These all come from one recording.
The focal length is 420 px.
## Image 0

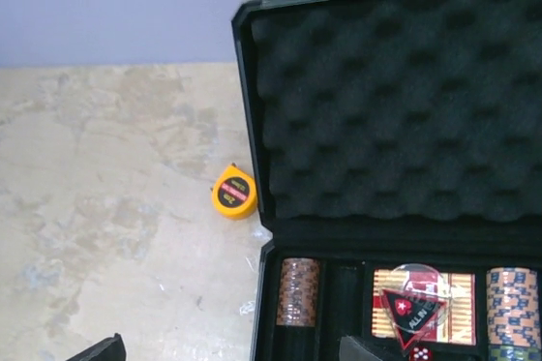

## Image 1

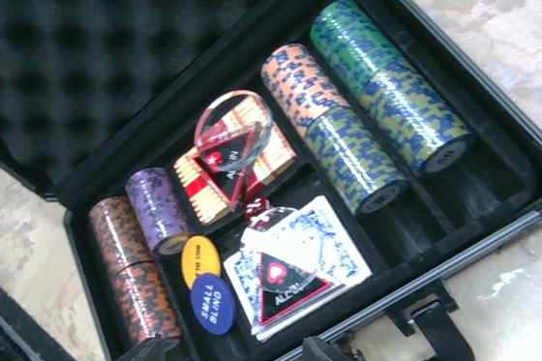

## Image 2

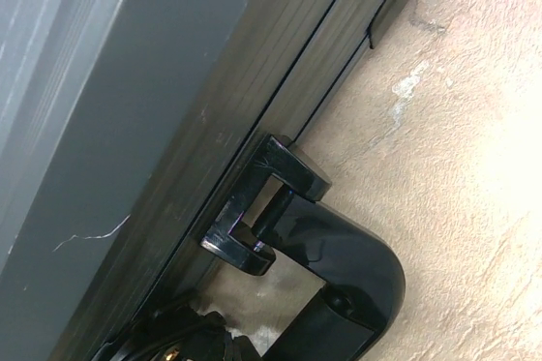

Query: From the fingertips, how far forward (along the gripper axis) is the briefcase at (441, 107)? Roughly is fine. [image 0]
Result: The briefcase at (441, 107): 236 millimeters.
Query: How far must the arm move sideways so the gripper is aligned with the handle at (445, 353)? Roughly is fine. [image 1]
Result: Probably 120 millimeters to the right.
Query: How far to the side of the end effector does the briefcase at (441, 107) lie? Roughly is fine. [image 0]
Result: Looks like 170 millimeters to the right.
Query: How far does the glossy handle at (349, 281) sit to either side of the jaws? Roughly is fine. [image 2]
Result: About 35 millimeters to the right.
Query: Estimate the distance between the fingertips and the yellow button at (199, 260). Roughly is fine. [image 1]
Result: Estimated at 187 millimeters.
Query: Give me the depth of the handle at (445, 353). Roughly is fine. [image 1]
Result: Depth: 238 millimeters.
